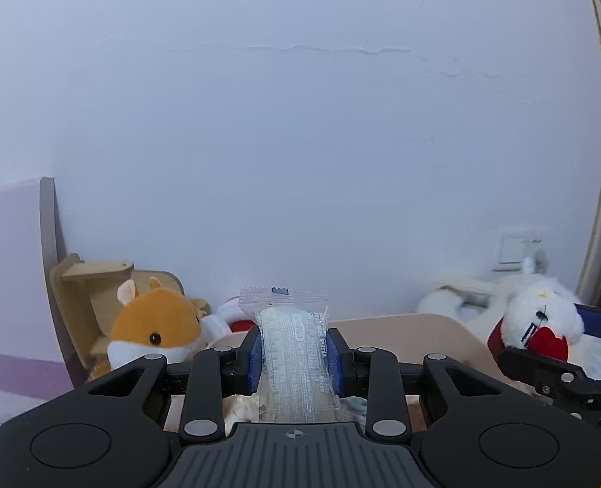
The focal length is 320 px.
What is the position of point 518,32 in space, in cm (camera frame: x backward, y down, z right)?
(-40.3, -41.3, 41.9)

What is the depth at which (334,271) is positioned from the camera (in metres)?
0.514

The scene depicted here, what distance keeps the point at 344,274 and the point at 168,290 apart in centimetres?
29.6

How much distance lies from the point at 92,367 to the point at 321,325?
473 mm

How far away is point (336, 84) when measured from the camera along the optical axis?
417 mm

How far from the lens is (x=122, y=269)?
401mm

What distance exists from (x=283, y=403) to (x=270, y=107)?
39.6 centimetres

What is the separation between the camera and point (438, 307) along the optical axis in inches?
17.38

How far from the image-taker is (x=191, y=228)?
459 mm

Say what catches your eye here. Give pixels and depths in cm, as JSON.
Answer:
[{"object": "orange-and-white hamster plush", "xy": [155, 325], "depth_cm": 27.7}, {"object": "pale wooden container", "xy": [408, 334], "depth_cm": 36.5}]

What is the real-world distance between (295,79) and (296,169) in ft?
0.432

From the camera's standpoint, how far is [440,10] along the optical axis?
0.385 metres

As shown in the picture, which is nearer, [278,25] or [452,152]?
[278,25]

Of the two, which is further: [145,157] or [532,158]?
[532,158]

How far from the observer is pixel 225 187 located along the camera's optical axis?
44.7 centimetres

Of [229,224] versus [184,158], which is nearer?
[184,158]

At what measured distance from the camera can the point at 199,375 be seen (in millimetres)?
81

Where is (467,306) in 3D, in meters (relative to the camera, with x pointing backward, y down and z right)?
(-0.471, 0.101, 0.277)
